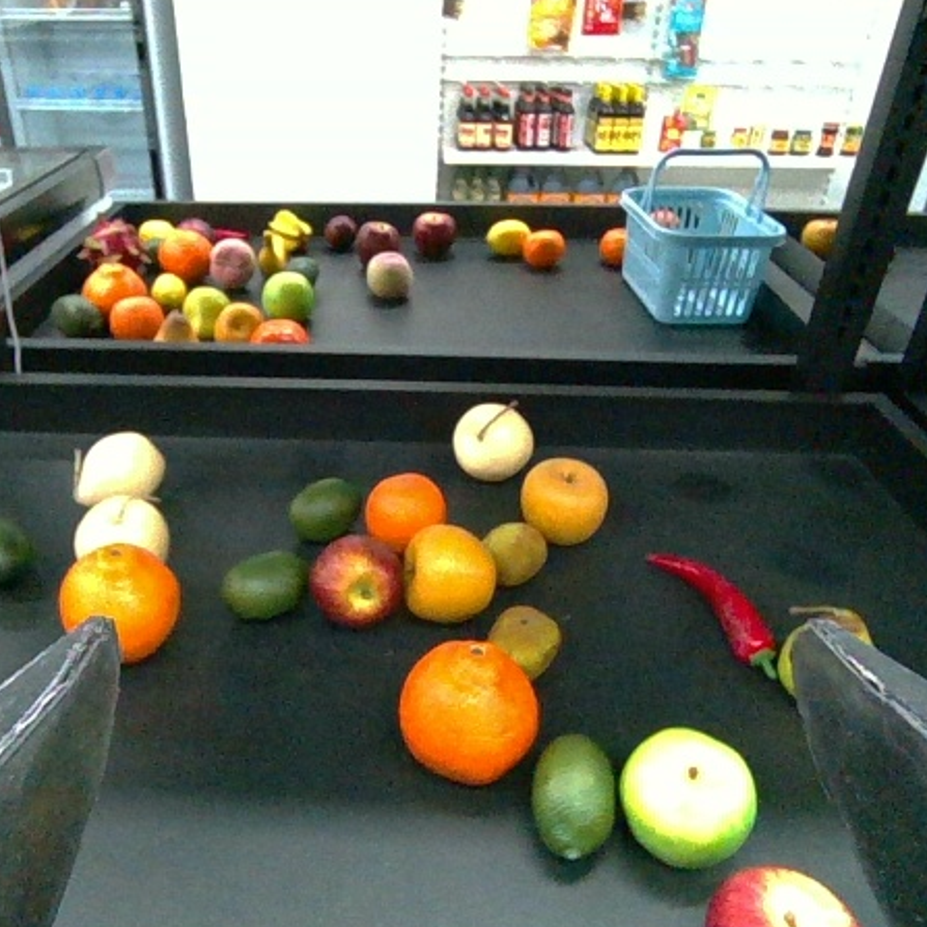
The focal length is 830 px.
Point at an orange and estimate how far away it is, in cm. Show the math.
Pixel: (467, 697)
Edge pixels: (418, 662), (518, 761)
Size in pixels = sqrt((518 - 418)^2 + (761 - 662)^2) = 141 px
Actual size ≈ 9.7 cm
Depth = focal length * actual size / size in pixels = 830 * 9.7 / 141 = 57.1 cm
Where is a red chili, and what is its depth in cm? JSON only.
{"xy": [751, 641], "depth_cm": 67.9}
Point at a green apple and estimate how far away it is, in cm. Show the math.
Pixel: (687, 787)
Edge pixels: (688, 728), (688, 867)
Size in pixels = 867 - 728 = 139 px
Actual size ≈ 8.7 cm
Depth = focal length * actual size / size in pixels = 830 * 8.7 / 139 = 51.9 cm
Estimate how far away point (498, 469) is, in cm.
91.2
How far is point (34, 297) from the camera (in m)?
1.26
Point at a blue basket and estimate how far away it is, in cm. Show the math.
Pixel: (697, 272)
Edge pixels: (627, 237), (784, 237)
Size in pixels = 784 - 627 = 157 px
Actual size ≈ 26.5 cm
Depth = focal length * actual size / size in pixels = 830 * 26.5 / 157 = 140.1 cm
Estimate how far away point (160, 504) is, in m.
0.89
